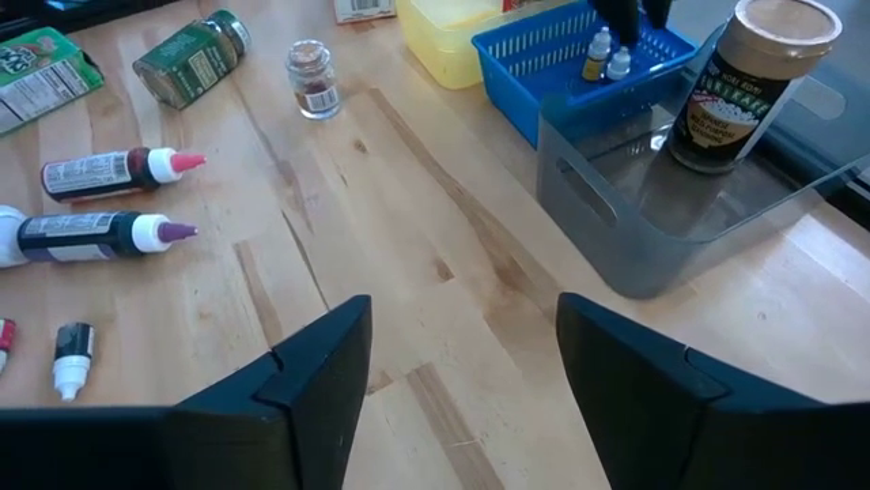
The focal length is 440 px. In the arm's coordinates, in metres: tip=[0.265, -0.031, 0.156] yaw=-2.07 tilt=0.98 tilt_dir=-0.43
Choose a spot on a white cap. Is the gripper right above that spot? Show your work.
White cap: pixel (74, 365)
Going straight down, the gripper lands at: (483, 448)
Offset right in the image ≈ -0.250 m
Offset up in the image ≈ 0.046 m
Image right, in the arm's axes = (cos(yaw), sin(yaw)) = (cos(-2.07), sin(-2.07)) = (-0.479, -0.878)
Image up, in the arm's axes = (-sin(yaw), cos(yaw)) = (0.878, -0.479)
Move = offset right × image right + offset up × image up = -0.250 × (-0.479, -0.878) + 0.046 × (0.878, -0.479) = (0.160, 0.197) m
New position = tip + move = (0.265, -0.031) + (0.160, 0.197) = (0.425, 0.166) m
Length of the move = √(0.160² + 0.197²) = 0.254 m
Lined up (within 0.02 m)? 0.254 ≥ 0.02, so no
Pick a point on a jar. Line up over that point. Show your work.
Jar: pixel (309, 59)
Going straight down, the gripper lands at: (483, 448)
Offset right in the image ≈ -0.125 m
Offset up in the image ≈ 0.293 m
Image right, in the arm's axes = (cos(yaw), sin(yaw)) = (cos(-2.07), sin(-2.07)) = (-0.479, -0.878)
Image up, in the arm's axes = (-sin(yaw), cos(yaw)) = (0.878, -0.479)
Move = offset right × image right + offset up × image up = -0.125 × (-0.479, -0.878) + 0.293 × (0.878, -0.479) = (0.317, -0.031) m
New position = tip + move = (0.265, -0.031) + (0.317, -0.031) = (0.582, -0.062) m
Length of the move = √(0.317² + (-0.031)²) = 0.319 m
Lined up already (within 0.02 m)? 0.319 ≥ 0.02, so no
